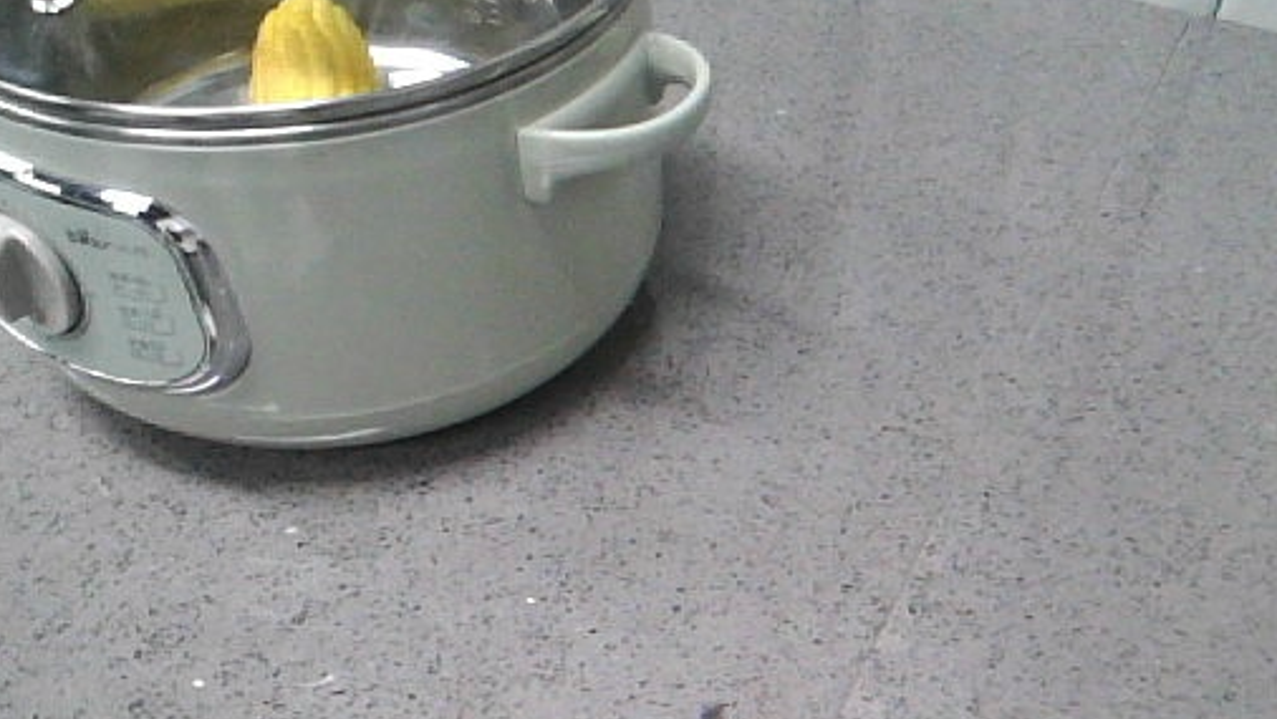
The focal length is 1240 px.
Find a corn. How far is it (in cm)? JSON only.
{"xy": [309, 56], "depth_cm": 45.4}
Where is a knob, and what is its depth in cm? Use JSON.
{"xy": [23, 278], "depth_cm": 36.9}
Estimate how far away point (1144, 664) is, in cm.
38.6
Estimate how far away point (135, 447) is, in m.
0.443
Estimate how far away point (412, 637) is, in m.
0.389
